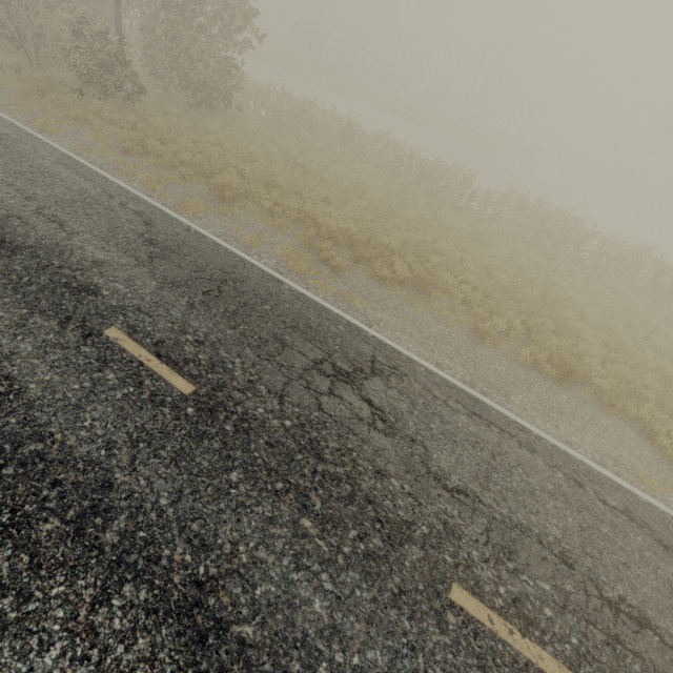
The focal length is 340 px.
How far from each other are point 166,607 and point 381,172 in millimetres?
17526

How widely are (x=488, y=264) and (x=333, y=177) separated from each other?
25.1 feet

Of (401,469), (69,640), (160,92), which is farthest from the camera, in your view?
(160,92)

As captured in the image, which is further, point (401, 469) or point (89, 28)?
point (89, 28)

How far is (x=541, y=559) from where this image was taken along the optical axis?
14.4 ft

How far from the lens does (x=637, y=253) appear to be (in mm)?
15172

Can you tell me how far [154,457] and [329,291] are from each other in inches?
205

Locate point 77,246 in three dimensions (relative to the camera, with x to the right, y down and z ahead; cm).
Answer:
(-498, -173, 647)

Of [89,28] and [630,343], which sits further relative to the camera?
[89,28]

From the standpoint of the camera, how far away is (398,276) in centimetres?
949

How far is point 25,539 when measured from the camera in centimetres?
319

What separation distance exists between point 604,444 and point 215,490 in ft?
24.7

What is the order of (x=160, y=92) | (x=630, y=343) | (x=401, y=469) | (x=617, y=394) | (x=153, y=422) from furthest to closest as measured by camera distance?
(x=160, y=92) > (x=630, y=343) > (x=617, y=394) > (x=401, y=469) > (x=153, y=422)

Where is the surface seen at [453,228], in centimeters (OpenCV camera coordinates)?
(490, -451, 1407)

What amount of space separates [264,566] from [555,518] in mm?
4240

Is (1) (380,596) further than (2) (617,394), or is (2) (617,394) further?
(2) (617,394)

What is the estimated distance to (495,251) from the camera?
13.6 m

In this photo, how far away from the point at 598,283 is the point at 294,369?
14.0 meters

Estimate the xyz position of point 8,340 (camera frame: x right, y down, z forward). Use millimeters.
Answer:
(-4498, 51, 4621)

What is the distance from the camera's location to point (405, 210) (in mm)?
13539

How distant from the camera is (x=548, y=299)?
10891mm
